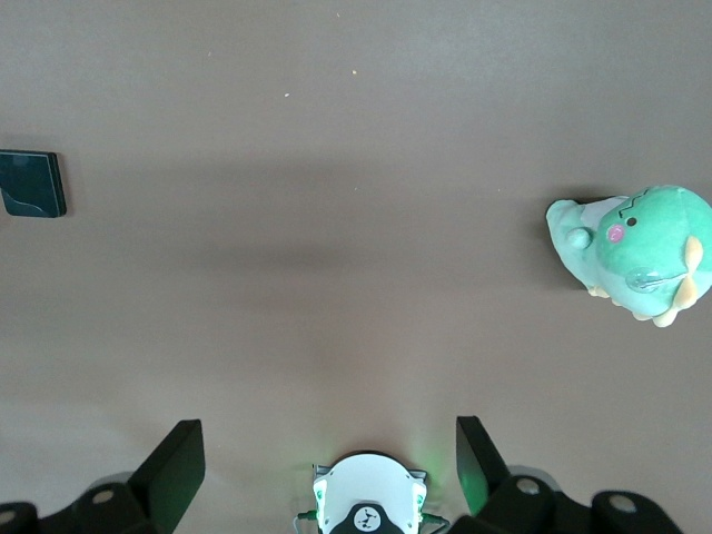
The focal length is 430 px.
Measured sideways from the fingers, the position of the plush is 265 mm right.
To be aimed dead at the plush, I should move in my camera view up.
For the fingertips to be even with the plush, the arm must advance 228 mm.
